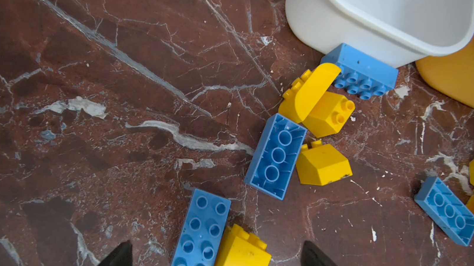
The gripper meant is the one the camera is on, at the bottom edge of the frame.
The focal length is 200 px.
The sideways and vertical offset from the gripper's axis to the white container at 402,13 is 23 centimeters to the right and 11 centimeters up.
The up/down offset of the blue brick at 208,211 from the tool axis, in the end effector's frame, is 3 centimeters down.
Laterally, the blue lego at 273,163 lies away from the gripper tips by 5 centimeters to the right.
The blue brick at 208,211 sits 7 centimeters from the gripper's fingertips.
